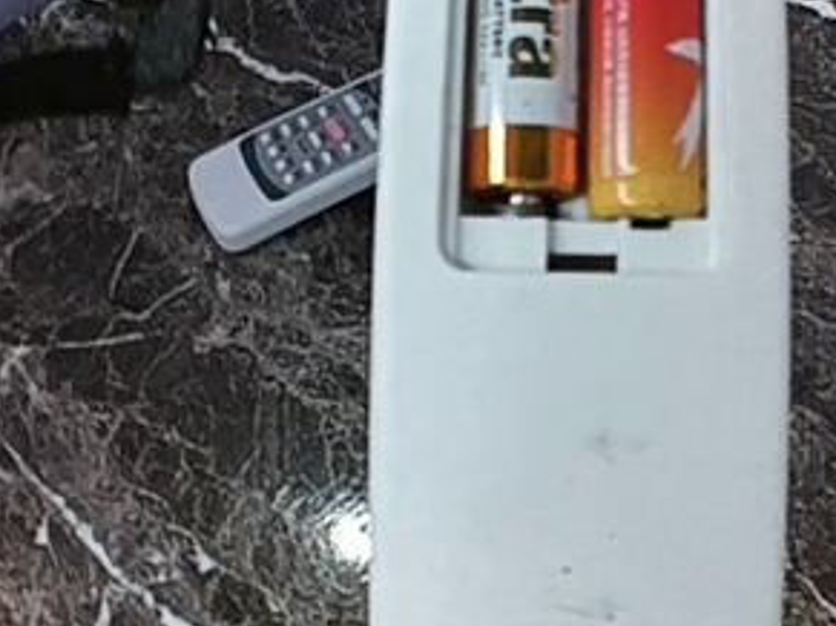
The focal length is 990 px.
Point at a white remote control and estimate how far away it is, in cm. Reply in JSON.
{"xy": [581, 529], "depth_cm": 7.8}
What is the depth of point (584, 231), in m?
0.08
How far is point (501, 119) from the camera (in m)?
0.08
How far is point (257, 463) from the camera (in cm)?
35.4
